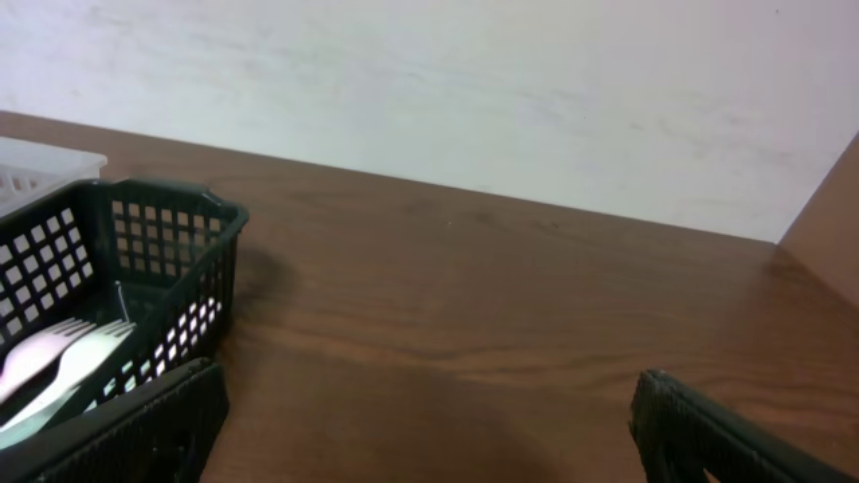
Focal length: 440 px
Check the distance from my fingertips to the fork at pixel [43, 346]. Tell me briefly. 297 millimetres in a straight line.
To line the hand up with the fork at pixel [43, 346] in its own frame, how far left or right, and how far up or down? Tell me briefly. Go 240 millimetres to the left and 102 millimetres down.
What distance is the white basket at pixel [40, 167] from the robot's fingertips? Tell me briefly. 384 millimetres in a straight line.
